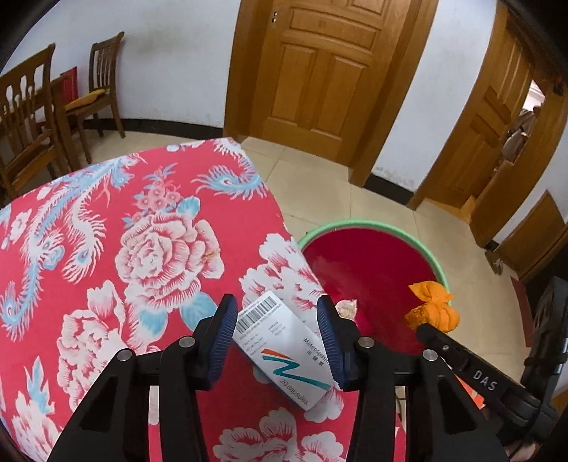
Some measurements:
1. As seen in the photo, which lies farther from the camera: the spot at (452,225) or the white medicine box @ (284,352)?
spot at (452,225)
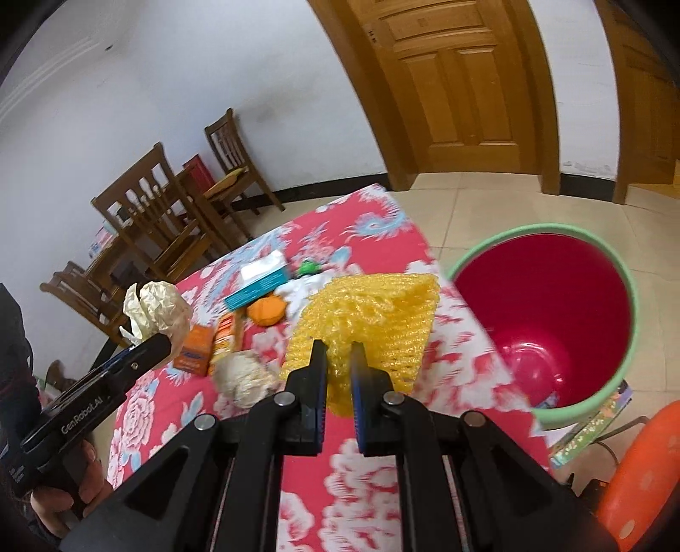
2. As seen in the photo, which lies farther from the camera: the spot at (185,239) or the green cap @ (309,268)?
spot at (185,239)
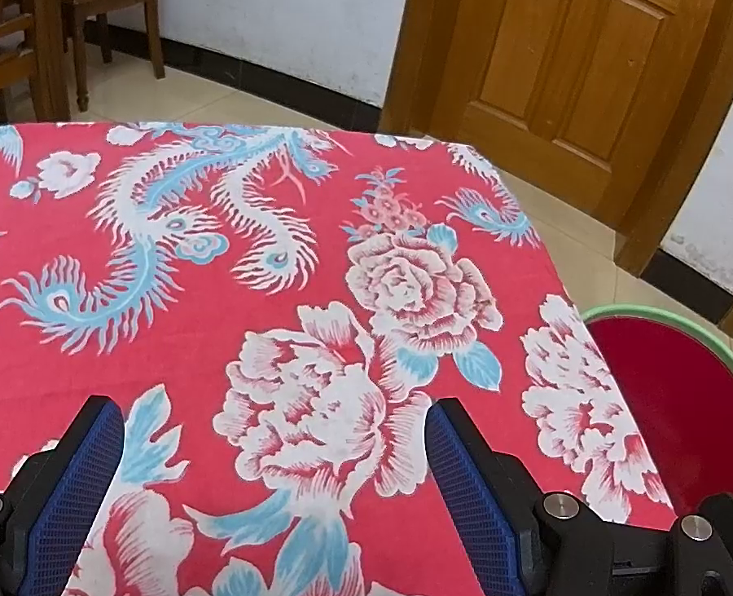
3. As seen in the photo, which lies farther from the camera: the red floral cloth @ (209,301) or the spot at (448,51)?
spot at (448,51)
